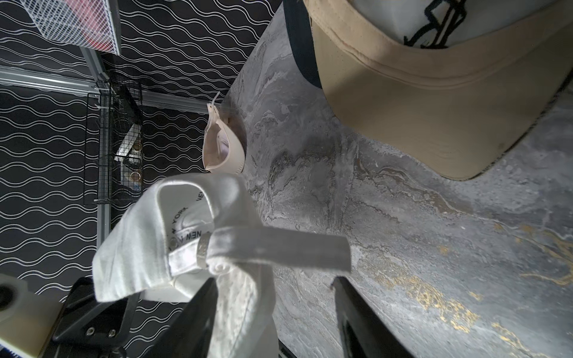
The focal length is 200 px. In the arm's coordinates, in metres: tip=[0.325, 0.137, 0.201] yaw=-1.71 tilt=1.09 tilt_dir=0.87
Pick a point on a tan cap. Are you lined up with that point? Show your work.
Tan cap: at (450, 105)
Spot straight below the gripper: (446, 235)
Offset right in the picture ≈ 0.022 m
Offset up in the picture ≈ 0.104 m
Picture right, in the arm's axes = (cos(yaw), sin(yaw)) = (cos(-1.71), sin(-1.71)) = (-0.139, -0.990)
Picture up, in the arm's axes = (-sin(yaw), cos(yaw)) = (0.990, -0.139)
Move = offset right × picture right + offset up × picture up = 0.022 × (-0.139, -0.990) + 0.104 × (0.990, -0.139) = (0.100, -0.036) m
Target = tip + move = (0.325, 0.137) + (0.100, -0.036) = (0.425, 0.101) m
Length of the move = √(0.100² + (-0.036)²) = 0.106 m
Lined up (within 0.02 m)? 0.106 ≥ 0.02, so no
